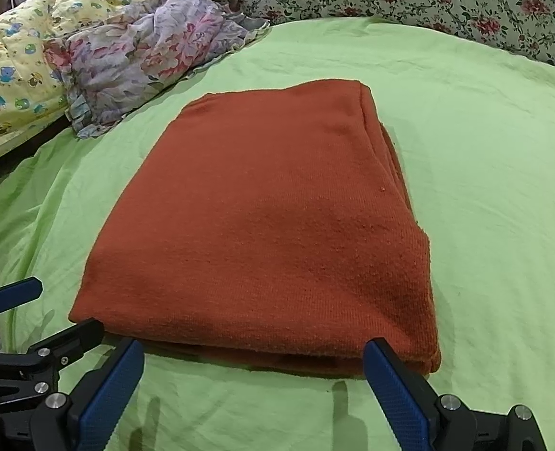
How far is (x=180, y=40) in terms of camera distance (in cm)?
47.5

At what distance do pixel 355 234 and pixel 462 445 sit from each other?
12.2 cm

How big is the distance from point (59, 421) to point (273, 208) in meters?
0.160

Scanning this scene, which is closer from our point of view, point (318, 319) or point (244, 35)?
point (318, 319)

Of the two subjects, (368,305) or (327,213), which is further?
(327,213)

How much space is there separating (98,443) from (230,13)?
0.742 metres

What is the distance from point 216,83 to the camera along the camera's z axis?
0.461 meters

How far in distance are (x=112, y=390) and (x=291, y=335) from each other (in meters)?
0.086

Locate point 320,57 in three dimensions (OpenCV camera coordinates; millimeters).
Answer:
(75, -278, 428)

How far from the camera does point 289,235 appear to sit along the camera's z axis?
172mm

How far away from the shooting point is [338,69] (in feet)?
1.308

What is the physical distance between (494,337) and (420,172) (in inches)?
5.96

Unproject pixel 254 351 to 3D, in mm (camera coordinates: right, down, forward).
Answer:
(-12, 71, 155)

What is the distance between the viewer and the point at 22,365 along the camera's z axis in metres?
0.086

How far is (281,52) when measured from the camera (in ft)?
1.515

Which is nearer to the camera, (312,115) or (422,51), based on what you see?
(312,115)

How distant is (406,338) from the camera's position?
0.125 meters

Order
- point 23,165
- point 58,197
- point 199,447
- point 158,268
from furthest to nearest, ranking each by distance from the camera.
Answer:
point 23,165, point 58,197, point 158,268, point 199,447

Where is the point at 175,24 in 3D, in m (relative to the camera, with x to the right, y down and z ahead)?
(-0.189, -0.409, 0.462)

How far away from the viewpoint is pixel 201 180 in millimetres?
224

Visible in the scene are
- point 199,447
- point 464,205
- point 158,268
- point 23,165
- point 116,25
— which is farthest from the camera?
point 116,25

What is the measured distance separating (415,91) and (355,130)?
0.195 metres

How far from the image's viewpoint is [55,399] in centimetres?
5.5
